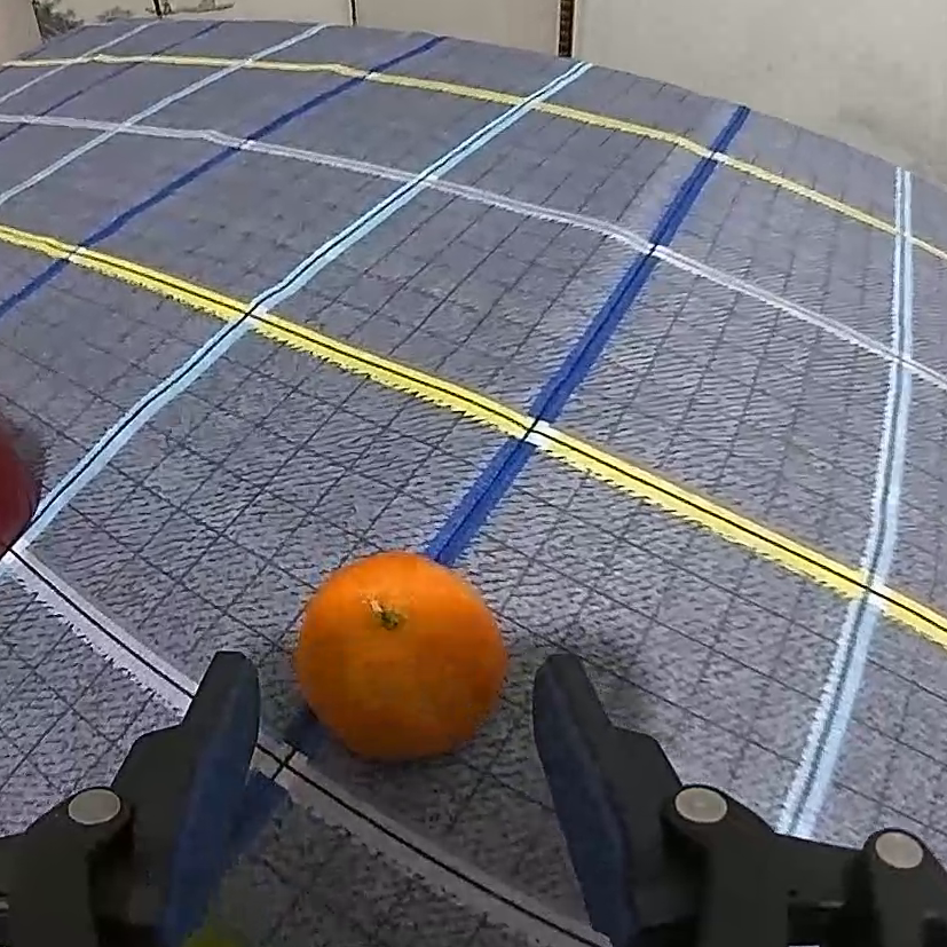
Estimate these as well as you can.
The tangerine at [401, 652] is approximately 3.8 centimetres in width.
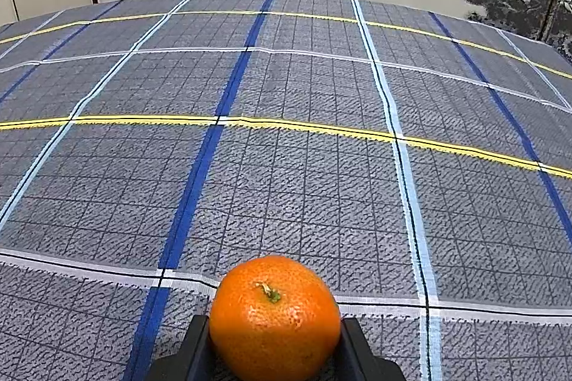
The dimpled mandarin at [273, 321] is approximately 3.9 centimetres in width.
